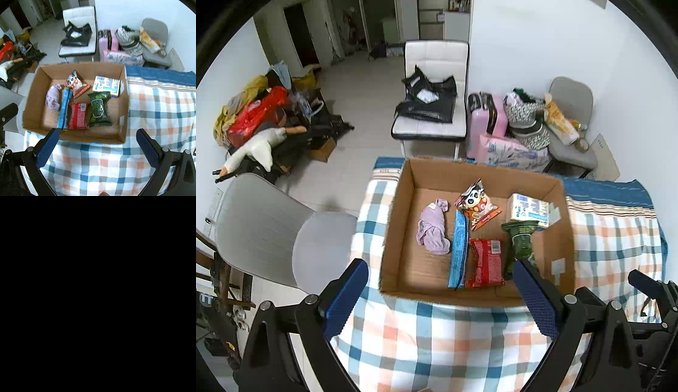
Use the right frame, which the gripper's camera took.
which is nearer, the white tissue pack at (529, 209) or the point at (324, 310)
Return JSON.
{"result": "point at (324, 310)"}
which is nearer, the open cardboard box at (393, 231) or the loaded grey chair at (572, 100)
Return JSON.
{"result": "open cardboard box"}
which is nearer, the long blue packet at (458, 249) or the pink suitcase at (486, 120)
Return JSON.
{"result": "long blue packet"}
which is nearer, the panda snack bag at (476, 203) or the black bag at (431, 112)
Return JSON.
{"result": "panda snack bag"}
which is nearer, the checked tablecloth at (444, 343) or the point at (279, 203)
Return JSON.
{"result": "checked tablecloth at (444, 343)"}
